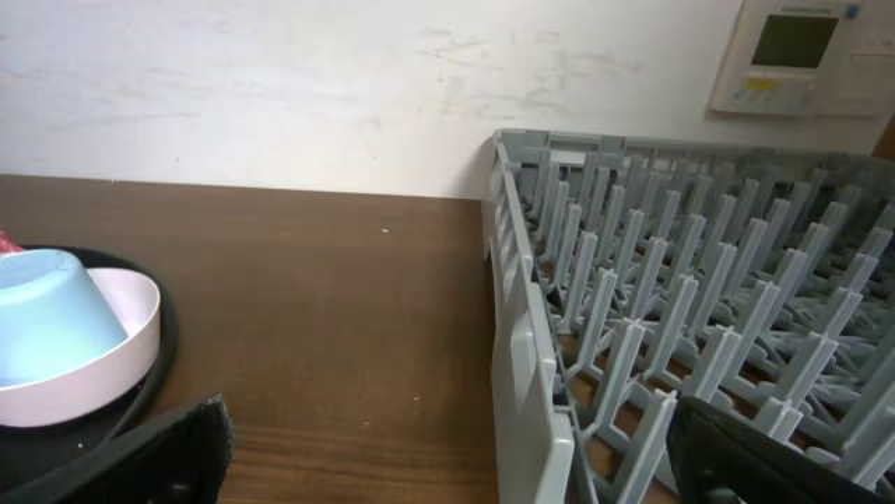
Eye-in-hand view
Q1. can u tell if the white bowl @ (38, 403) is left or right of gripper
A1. Looks like left.

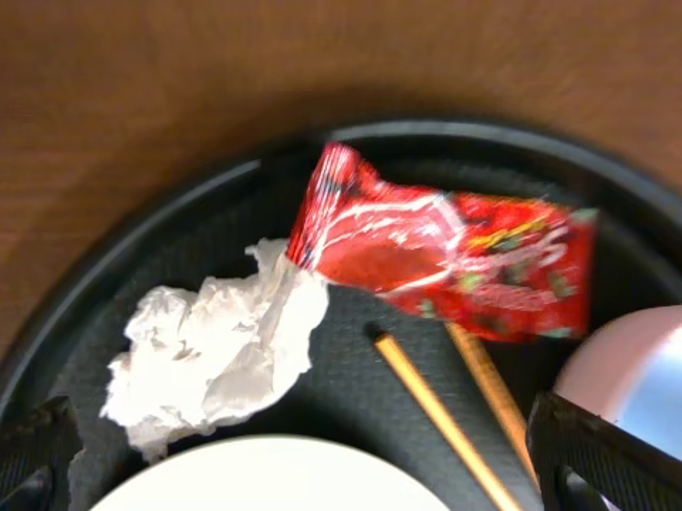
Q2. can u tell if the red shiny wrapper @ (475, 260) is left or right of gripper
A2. Looks like right.

